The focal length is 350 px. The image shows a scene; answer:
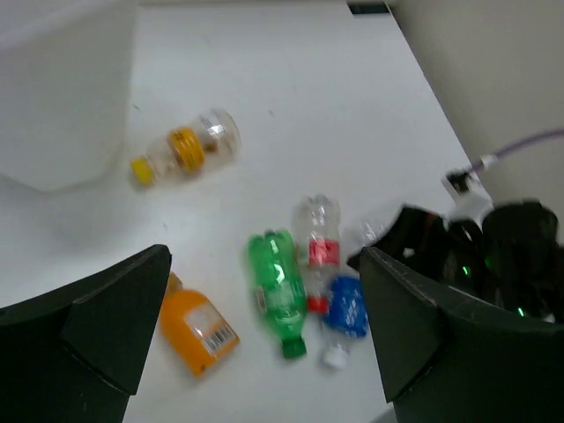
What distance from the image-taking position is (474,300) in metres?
0.086

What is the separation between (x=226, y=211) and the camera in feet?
1.569

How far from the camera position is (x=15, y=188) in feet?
1.293

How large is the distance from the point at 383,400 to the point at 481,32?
2.231 ft

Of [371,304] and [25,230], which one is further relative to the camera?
[25,230]

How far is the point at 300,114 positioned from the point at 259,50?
13.0 cm

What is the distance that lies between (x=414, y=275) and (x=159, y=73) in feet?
1.645

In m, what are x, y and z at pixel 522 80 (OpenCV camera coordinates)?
(0.448, -0.243, 0.620)

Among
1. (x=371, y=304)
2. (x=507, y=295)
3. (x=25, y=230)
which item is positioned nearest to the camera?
(x=371, y=304)

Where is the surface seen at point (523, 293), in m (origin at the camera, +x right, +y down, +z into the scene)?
(0.238, 0.075, 0.329)

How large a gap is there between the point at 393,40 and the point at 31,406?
818mm

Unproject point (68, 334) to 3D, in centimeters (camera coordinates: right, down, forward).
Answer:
(-4.8, 2.8, 8.0)

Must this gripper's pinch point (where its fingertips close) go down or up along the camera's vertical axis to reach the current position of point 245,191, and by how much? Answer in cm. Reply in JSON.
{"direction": "up", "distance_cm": 5.0}

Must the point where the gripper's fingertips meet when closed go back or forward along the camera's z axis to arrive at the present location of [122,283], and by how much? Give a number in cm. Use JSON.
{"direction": "back", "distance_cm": 4.3}

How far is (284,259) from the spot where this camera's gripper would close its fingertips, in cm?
28.9

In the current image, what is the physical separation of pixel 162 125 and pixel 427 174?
1.550 feet

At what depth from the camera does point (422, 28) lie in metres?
0.750

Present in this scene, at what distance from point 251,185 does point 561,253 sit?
35.9 centimetres

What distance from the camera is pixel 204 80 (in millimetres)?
526

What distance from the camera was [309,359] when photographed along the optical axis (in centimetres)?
46.4

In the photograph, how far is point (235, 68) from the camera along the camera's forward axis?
1.814 feet

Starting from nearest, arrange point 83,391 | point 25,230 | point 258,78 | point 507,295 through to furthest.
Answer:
point 83,391
point 507,295
point 25,230
point 258,78

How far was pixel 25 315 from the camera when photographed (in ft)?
0.240

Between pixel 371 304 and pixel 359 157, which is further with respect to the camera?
pixel 359 157

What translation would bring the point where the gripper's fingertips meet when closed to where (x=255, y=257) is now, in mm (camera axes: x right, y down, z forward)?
(-20, 38, 290)

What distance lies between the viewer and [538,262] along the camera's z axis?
0.306 metres

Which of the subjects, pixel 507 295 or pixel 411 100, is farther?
pixel 411 100
